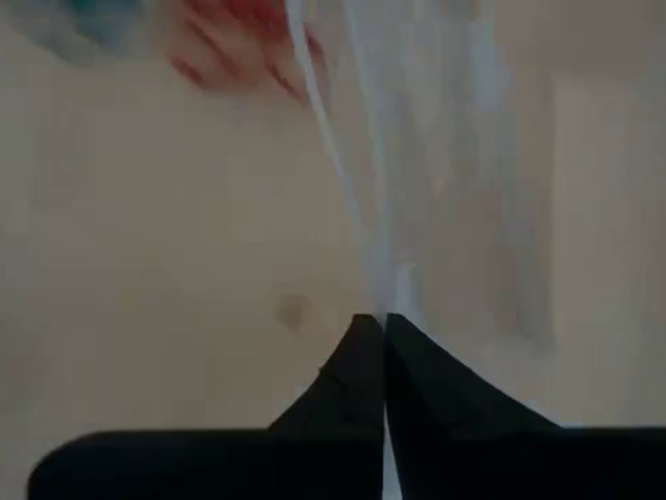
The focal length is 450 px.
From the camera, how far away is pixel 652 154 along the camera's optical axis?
22.4 cm

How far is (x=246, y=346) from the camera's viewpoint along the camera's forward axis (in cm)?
19.6

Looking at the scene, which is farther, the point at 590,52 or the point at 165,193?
the point at 590,52

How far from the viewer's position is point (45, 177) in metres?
0.19

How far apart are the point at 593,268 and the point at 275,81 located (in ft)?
0.58

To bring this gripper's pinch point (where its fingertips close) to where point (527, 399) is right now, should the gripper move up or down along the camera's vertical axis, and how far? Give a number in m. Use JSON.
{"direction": "down", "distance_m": 0.050}

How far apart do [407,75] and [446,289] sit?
10.3 centimetres

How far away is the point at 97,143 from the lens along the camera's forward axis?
0.20m

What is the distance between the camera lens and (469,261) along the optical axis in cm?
20.9

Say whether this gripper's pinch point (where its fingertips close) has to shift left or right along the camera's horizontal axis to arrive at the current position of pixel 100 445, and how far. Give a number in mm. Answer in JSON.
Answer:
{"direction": "left", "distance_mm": 30}

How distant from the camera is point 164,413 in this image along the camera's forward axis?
0.624 ft

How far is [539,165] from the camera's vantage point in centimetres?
21.7

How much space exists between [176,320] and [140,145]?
0.257 ft

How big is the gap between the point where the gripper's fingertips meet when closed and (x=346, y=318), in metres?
0.09

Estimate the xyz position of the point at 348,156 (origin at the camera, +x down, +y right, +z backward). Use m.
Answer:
(-0.043, 0.007, -0.207)

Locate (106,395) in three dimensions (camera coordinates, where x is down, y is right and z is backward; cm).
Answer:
(6.1, -9.5, -18.9)

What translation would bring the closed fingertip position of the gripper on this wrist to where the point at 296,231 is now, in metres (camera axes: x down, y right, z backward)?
(-0.028, -0.029, -0.093)

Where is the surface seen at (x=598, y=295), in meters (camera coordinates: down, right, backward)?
(0.022, 0.129, -0.214)

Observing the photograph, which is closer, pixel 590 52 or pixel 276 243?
pixel 276 243

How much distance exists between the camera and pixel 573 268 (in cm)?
21.4

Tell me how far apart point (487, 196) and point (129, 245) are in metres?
0.16

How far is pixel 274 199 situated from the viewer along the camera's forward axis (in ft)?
0.66

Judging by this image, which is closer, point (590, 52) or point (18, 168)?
point (18, 168)

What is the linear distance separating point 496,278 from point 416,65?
0.354 ft

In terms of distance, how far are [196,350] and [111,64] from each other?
0.13m
